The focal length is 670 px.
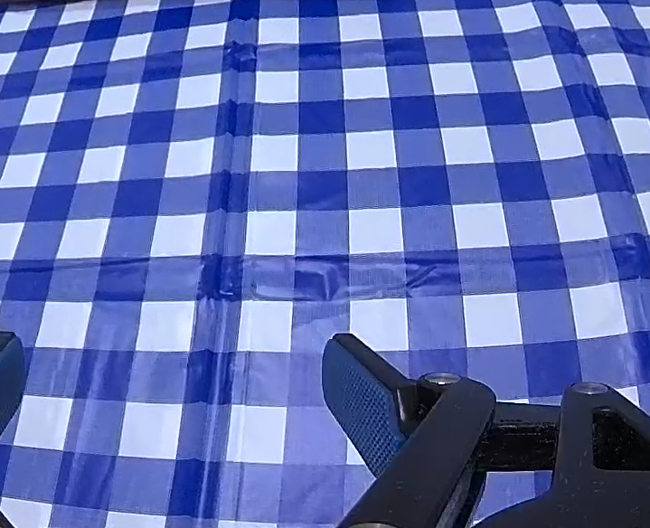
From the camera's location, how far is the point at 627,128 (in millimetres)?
379

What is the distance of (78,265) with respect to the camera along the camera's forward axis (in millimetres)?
355

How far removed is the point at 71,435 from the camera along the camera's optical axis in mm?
303

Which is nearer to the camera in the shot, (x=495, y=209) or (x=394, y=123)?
(x=495, y=209)

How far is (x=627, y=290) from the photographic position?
12.84 inches

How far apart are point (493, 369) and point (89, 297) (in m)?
0.21

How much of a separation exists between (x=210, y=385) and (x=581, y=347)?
0.18 meters

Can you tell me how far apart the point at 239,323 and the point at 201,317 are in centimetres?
2.0

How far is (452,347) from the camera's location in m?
0.32

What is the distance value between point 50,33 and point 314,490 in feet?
1.28

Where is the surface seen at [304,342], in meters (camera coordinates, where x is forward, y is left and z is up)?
(0.325, 0.009, -0.037)

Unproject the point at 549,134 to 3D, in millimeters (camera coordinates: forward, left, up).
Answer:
(381, -135, 72)

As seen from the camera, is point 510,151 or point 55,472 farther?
point 510,151

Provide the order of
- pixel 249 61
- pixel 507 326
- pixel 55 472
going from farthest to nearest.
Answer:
1. pixel 249 61
2. pixel 507 326
3. pixel 55 472

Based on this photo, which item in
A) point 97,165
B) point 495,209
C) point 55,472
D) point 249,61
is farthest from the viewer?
point 249,61

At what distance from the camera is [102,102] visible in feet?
1.38

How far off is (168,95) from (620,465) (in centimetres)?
38.7

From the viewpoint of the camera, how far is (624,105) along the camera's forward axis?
0.39 m

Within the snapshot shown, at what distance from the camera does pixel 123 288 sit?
1.133 feet

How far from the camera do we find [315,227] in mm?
359

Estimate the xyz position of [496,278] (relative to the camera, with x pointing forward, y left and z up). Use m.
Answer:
(0.336, -0.087, -0.009)

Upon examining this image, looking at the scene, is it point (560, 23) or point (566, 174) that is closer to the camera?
point (566, 174)

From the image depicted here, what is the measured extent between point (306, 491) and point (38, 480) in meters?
0.13
